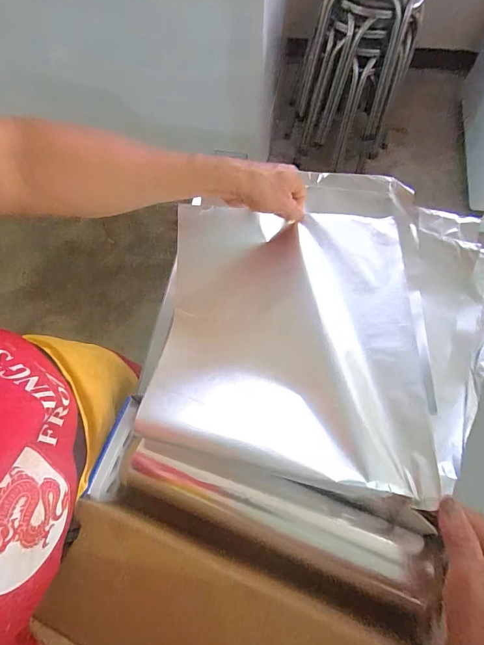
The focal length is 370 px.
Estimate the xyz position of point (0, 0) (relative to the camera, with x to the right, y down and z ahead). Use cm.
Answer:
(-73.2, -98.0, 106.3)

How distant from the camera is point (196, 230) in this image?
502 mm

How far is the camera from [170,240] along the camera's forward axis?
148.4 centimetres

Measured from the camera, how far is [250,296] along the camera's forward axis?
482mm

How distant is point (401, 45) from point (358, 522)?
1.422 metres

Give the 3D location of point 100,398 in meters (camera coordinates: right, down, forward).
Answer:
(-0.166, 0.088, 0.428)

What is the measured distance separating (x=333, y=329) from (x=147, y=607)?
12.96 inches

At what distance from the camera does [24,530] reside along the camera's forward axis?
24.4 cm

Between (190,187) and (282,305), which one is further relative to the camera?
(282,305)

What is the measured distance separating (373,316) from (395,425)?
4.95 inches

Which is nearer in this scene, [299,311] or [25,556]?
[25,556]

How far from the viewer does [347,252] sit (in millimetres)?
488

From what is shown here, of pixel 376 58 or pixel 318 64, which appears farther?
pixel 318 64

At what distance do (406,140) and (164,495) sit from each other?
1.713 meters

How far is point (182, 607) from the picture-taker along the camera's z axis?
0.325 metres

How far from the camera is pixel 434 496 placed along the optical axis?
0.350 meters

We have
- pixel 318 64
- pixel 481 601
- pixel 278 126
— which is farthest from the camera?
pixel 278 126

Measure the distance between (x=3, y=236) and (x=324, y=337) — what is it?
148.7 centimetres

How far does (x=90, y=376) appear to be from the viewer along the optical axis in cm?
43.8

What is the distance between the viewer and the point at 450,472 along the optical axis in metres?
0.432

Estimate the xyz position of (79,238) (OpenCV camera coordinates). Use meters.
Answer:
(-0.675, -0.350, 1.495)

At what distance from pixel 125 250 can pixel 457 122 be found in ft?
4.758

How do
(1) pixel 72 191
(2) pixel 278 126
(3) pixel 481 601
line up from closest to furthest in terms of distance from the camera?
1. (3) pixel 481 601
2. (1) pixel 72 191
3. (2) pixel 278 126
